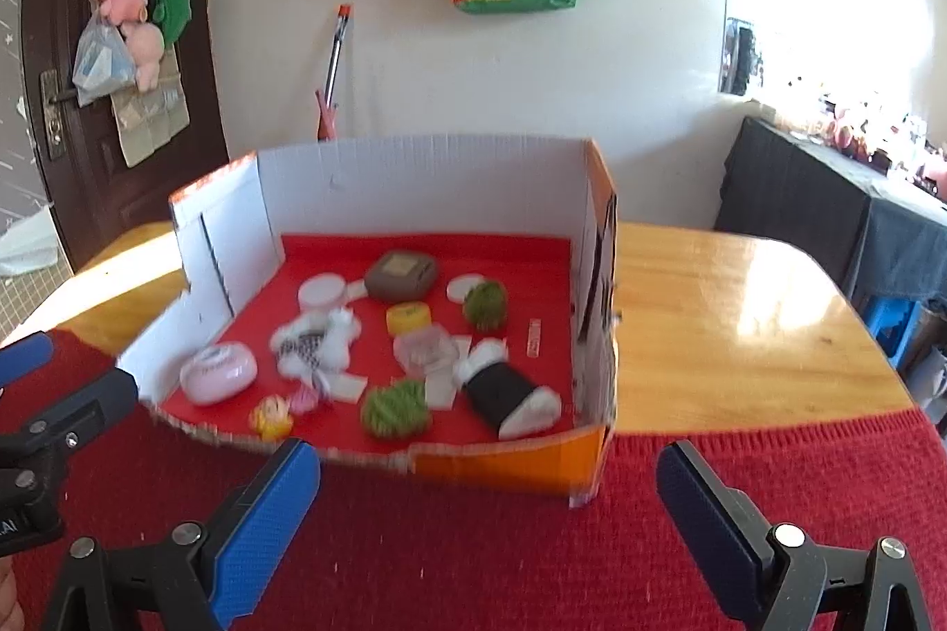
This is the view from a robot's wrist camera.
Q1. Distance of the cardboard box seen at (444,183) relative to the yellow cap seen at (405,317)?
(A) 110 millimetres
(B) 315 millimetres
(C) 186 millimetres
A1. A

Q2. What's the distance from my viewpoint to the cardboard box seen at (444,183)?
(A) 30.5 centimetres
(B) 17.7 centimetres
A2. A

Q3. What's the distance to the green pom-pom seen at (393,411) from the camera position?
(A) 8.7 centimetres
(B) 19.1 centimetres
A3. B

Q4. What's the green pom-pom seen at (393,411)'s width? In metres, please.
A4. 0.032 metres

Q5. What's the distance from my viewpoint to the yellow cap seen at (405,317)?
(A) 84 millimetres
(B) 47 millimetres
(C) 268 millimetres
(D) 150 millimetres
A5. C

